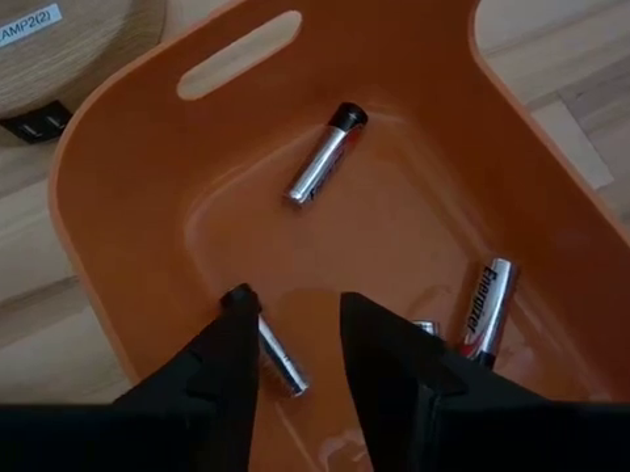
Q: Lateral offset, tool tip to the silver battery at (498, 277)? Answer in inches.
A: 3.2 right
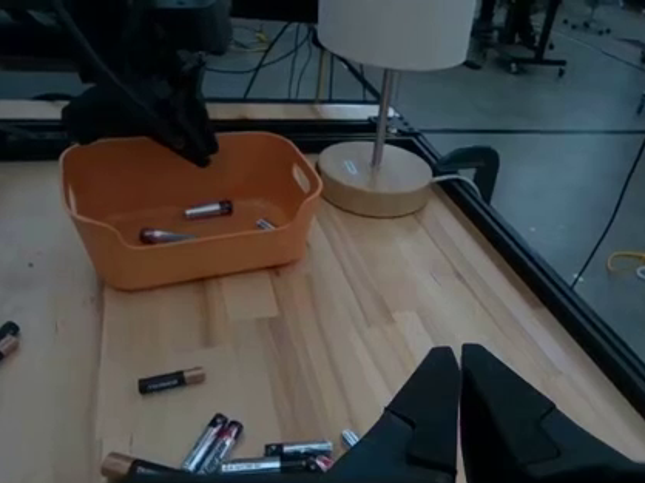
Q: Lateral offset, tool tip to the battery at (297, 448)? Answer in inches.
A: 3.0 left
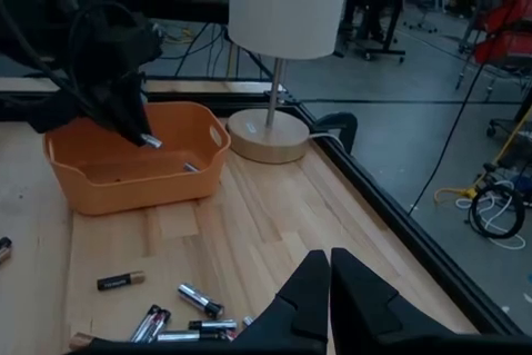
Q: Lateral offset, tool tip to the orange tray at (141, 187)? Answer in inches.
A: 6.9 left
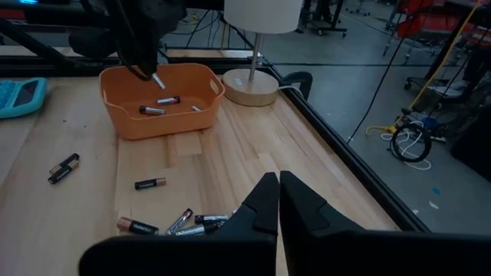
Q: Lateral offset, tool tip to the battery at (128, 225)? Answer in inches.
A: 6.1 left
